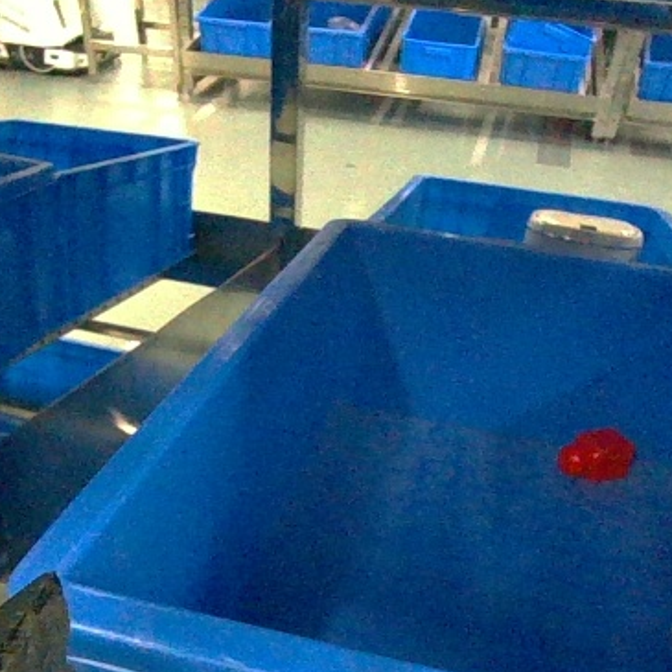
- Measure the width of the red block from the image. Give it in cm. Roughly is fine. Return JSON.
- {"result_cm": 6}
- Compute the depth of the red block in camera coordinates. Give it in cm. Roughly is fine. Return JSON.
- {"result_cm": 61}
